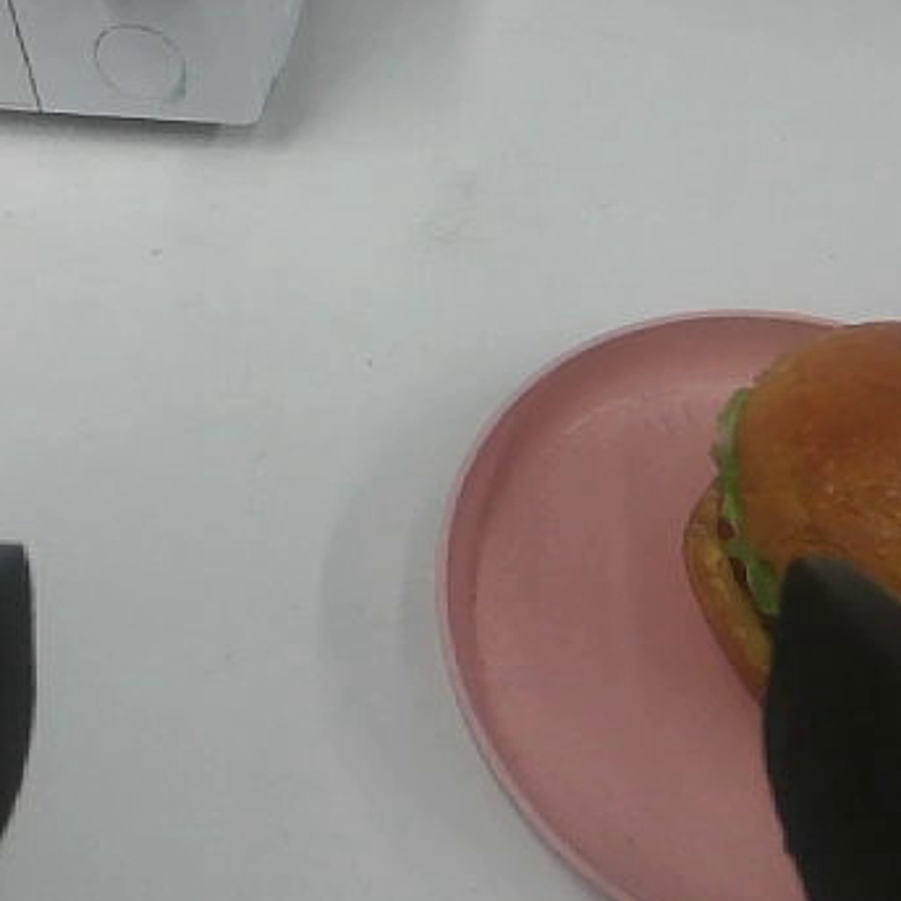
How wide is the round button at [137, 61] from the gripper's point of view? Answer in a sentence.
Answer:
The real width of the round button at [137, 61] is roughly 3.4 centimeters.
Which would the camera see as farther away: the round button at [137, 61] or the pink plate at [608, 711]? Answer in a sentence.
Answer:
Measured from the camera, the farther of the round button at [137, 61] and the pink plate at [608, 711] is the round button.
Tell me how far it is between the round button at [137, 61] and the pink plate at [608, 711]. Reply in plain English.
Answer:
Straight-line distance, the round button at [137, 61] to the pink plate at [608, 711]: 30.3 centimeters.
